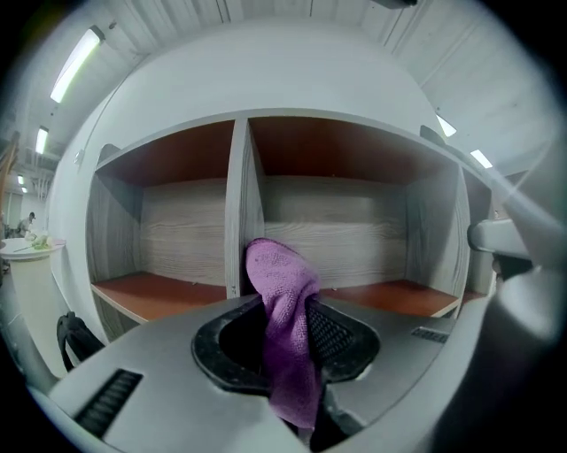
I need to know: is the cloth located at (x=284, y=310) over 10 cm from the camera? Return a boolean. -> false
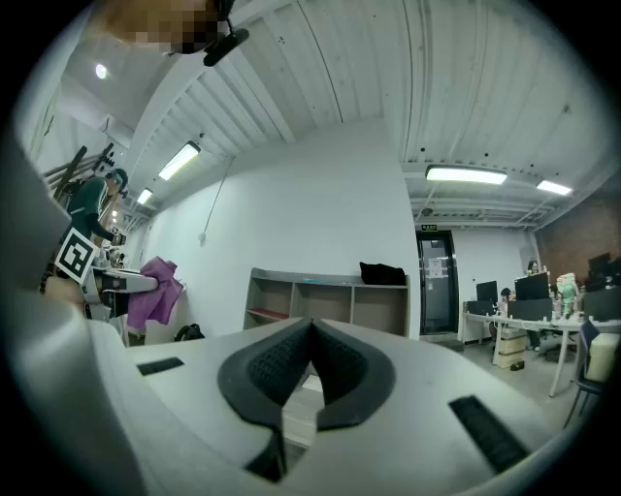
I need to know: is the spot at pixel (x=370, y=153) over 200 cm from the camera? Return a boolean. -> false
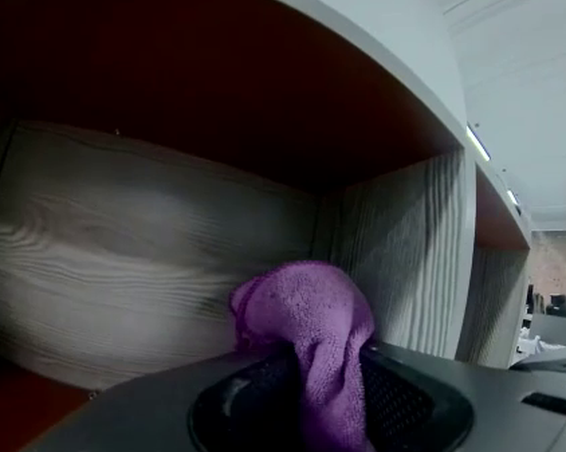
I need to know: is the upright divider wall located at (x=396, y=254) over 20 cm from the camera? Return a boolean. -> false
